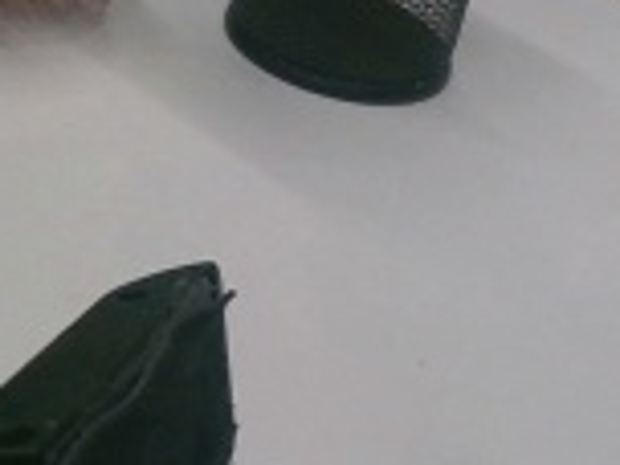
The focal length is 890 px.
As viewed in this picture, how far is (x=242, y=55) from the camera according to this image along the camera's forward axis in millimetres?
314

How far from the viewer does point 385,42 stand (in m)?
0.29

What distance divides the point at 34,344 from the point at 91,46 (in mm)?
130

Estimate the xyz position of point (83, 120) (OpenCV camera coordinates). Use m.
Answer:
(-0.061, -0.031, 0.264)

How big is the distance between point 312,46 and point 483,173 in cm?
7.0

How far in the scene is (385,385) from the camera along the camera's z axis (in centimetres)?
20.4

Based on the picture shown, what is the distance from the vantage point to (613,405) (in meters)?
0.21

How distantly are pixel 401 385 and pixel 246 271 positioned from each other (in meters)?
0.05

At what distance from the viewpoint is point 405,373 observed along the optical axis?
0.683ft

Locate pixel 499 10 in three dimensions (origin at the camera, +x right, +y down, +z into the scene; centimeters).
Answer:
(8.8, -10.3, 40.3)

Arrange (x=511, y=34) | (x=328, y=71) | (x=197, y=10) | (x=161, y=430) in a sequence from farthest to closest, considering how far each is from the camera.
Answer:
1. (x=511, y=34)
2. (x=197, y=10)
3. (x=328, y=71)
4. (x=161, y=430)

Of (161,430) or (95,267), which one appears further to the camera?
(95,267)

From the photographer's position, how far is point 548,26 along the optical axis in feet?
1.32

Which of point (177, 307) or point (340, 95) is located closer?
point (177, 307)

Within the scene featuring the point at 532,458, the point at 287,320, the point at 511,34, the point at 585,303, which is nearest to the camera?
the point at 532,458

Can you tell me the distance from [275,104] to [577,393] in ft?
0.45

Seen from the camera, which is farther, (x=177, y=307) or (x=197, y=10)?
(x=197, y=10)

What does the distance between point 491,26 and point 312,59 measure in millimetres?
120

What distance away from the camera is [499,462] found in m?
0.19

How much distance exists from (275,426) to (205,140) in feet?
0.35

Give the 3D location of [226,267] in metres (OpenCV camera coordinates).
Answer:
(-0.019, 0.009, 0.226)

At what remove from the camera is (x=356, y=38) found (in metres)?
0.29

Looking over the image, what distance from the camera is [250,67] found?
1.012ft
